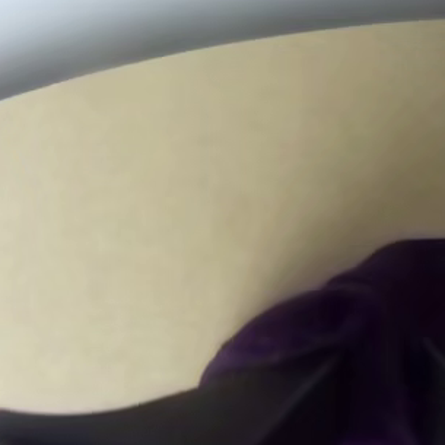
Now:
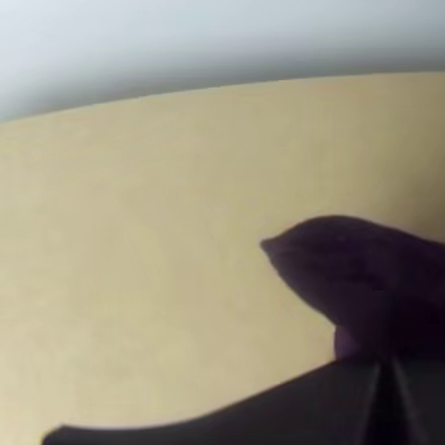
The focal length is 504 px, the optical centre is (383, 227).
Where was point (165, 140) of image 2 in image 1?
out of view
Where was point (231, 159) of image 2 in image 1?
[67, 248]
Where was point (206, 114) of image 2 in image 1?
[37, 145]
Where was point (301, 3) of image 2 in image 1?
out of view
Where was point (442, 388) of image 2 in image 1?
on the gripper
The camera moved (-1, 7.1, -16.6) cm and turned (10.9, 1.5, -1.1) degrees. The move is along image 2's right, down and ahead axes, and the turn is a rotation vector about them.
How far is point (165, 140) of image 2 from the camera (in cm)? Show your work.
Match in image 1: out of view, so can't triangulate
Estimated depth ~ 29.7 cm
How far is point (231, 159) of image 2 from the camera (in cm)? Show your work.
Match in image 1: (67, 248)
Lens distortion: too large to triangulate
Estimated depth ~ 29.5 cm
